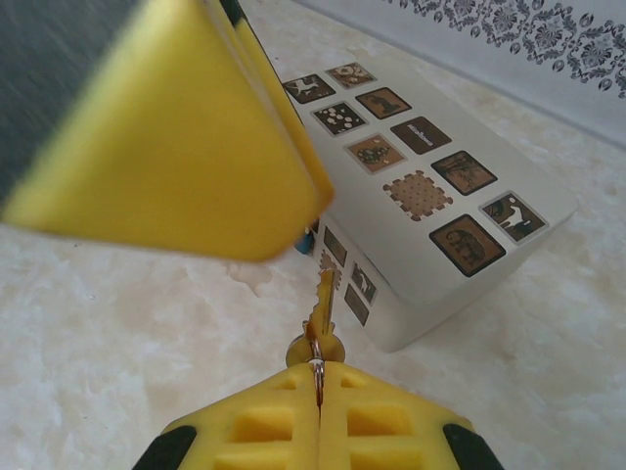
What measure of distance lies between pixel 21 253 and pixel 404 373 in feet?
1.100

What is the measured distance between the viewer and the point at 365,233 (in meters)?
0.259

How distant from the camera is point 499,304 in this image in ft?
1.083

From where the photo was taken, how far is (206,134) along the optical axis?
1.84 inches

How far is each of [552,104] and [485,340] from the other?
39.3 cm

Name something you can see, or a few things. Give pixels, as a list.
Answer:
- small brass key [323,298]

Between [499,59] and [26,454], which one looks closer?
[26,454]

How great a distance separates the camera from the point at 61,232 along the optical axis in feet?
0.146

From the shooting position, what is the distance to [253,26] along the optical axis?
59.1 centimetres

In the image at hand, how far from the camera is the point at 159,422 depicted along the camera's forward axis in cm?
25.8

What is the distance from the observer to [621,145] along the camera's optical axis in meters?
0.498

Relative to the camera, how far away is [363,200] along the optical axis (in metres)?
0.277

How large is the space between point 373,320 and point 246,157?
25.0 centimetres

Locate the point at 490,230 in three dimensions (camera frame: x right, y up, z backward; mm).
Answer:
(123, 6, -266)

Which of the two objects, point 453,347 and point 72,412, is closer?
point 72,412

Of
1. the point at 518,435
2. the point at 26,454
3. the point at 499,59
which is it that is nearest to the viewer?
the point at 26,454

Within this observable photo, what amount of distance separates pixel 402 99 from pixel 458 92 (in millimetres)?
213

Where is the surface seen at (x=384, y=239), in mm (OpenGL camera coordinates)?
(48, 0, -257)
